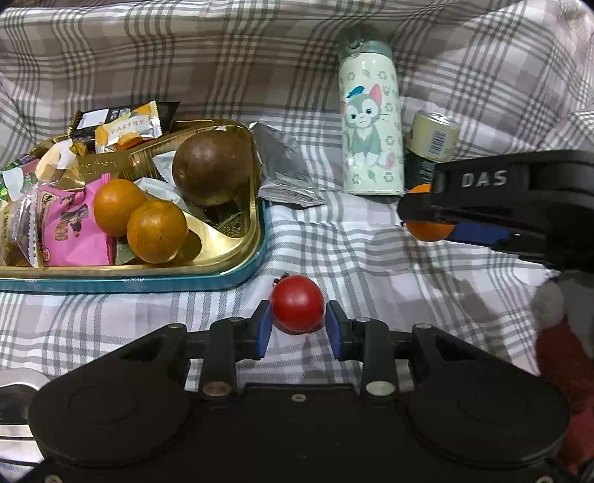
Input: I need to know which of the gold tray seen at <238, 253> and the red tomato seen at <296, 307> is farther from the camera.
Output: the gold tray
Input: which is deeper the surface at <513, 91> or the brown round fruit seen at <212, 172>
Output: the surface at <513, 91>
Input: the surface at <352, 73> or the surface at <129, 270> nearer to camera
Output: the surface at <129, 270>
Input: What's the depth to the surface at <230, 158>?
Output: 18.8cm
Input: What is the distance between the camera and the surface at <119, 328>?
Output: 14.7cm
